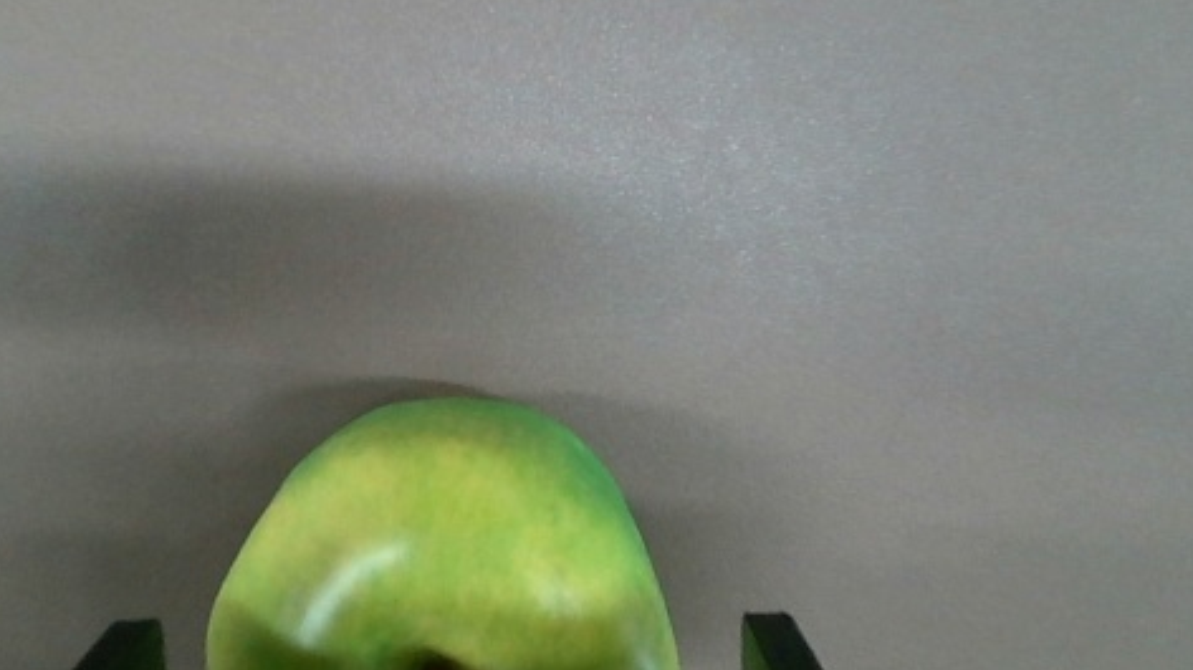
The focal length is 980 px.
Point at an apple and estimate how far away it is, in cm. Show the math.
Location: (443, 648)
Edge pixels: (208, 639), (673, 639)
Apparent size = 673 - 208 = 465 px
Actual size ≈ 7.7 cm
Depth = focal length · actual size / apparent size = 980 · 7.7 / 465 = 16.2 cm
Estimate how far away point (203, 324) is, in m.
0.20
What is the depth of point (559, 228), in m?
0.21
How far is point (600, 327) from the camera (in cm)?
20.8
